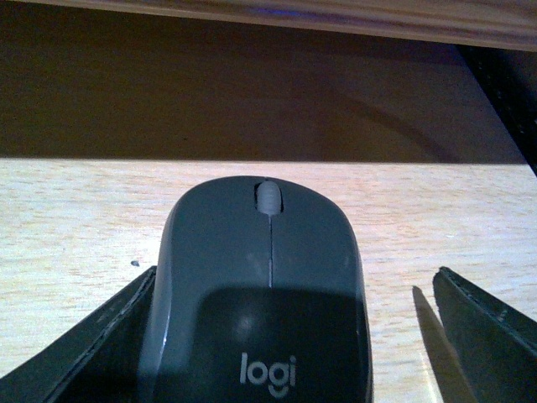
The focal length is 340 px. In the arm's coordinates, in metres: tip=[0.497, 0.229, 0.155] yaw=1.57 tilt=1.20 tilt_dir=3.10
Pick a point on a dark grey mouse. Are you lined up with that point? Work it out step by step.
Dark grey mouse: at (259, 286)
Where the gripper would land if it went straight down: (295, 280)
Offset right in the image: about -0.012 m
Offset up in the image: about -0.010 m
Image right, in the arm's axes = (cos(yaw), sin(yaw)) = (cos(1.57), sin(1.57)) = (0.001, 1.000)
Image up, in the arm's axes = (-sin(yaw), cos(yaw)) = (-1.000, 0.001)
Move = offset right * image right + offset up * image up = -0.012 * (0.001, 1.000) + (-0.010) * (-1.000, 0.001) = (0.010, -0.012) m
Goal = tip + move = (0.497, 0.229) + (0.010, -0.012) = (0.507, 0.217) m
Length of the move = sqrt(0.010^2 + (-0.012)^2) = 0.016 m
Lined up (within 0.02 m)? 0.016 < 0.02, so yes
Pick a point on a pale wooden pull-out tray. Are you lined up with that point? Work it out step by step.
Pale wooden pull-out tray: at (75, 210)
Where the gripper would land if it went straight down: (295, 280)
Offset right in the image: about -0.074 m
Offset up in the image: about 0.023 m
Image right, in the arm's axes = (cos(yaw), sin(yaw)) = (cos(1.57), sin(1.57)) = (0.001, 1.000)
Image up, in the arm's axes = (-sin(yaw), cos(yaw)) = (-1.000, 0.001)
Move = offset right * image right + offset up * image up = -0.074 * (0.001, 1.000) + 0.023 * (-1.000, 0.001) = (-0.023, -0.074) m
Goal = tip + move = (0.497, 0.229) + (-0.023, -0.074) = (0.474, 0.155) m
Length of the move = sqrt((-0.023)^2 + (-0.074)^2) = 0.077 m
Lined up (within 0.02 m)? 0.077 >= 0.02, so no
